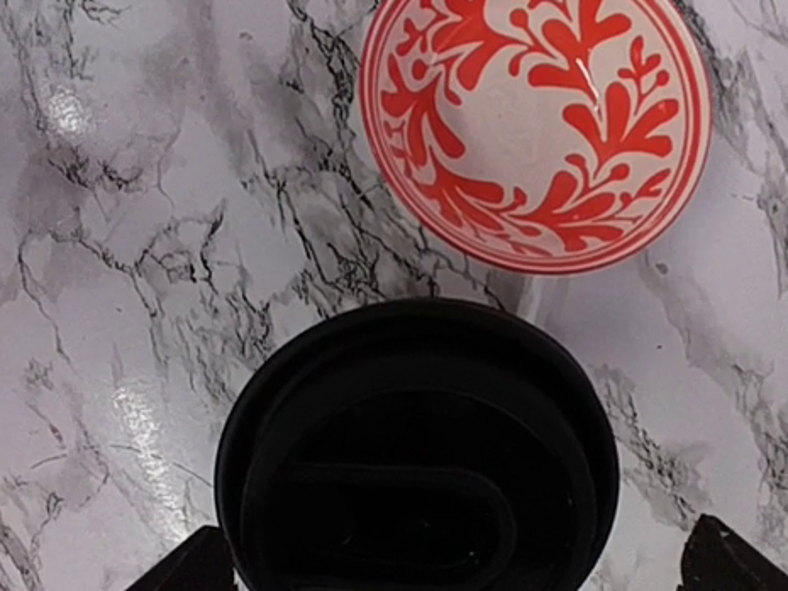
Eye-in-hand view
Estimate the straight-line distance from the gripper tips to the black cup at <417, 466>. Measure in cm. Say it as you would aloud.
Two centimetres.
